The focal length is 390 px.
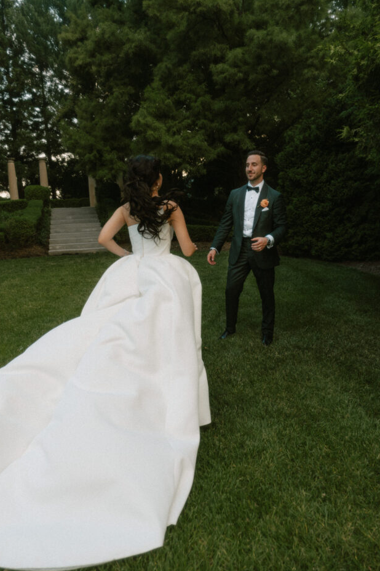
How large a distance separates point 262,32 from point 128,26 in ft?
20.1

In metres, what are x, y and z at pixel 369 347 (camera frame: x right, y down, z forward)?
(2.36, 0.81, 5.19)

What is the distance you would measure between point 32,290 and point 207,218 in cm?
1448

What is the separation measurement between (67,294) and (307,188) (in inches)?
304

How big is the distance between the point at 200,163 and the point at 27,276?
7.77 metres

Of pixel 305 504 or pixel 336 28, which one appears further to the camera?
pixel 336 28

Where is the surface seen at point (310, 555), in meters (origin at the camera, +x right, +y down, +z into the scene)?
(0.63, 1.42, 2.11)

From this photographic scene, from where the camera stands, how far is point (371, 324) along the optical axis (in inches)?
242

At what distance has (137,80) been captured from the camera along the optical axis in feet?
54.6

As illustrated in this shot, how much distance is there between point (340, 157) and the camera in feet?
36.8

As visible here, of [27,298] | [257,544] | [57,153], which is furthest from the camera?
[57,153]

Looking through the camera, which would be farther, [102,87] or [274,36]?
[102,87]

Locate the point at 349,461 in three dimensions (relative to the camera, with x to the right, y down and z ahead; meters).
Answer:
(1.14, 1.26, 2.84)

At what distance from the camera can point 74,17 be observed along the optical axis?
1623 centimetres

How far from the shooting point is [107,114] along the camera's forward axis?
1573cm

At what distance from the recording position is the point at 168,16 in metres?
12.9

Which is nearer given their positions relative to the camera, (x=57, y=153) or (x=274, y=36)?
(x=274, y=36)

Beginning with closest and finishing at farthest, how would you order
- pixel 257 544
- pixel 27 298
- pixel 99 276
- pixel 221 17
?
pixel 257 544
pixel 27 298
pixel 99 276
pixel 221 17

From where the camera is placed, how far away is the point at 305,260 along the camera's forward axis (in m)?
11.9

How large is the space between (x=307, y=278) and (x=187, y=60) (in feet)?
33.5

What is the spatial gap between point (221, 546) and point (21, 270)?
415 inches

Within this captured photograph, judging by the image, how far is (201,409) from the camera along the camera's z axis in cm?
308

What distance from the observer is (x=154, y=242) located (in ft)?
10.7
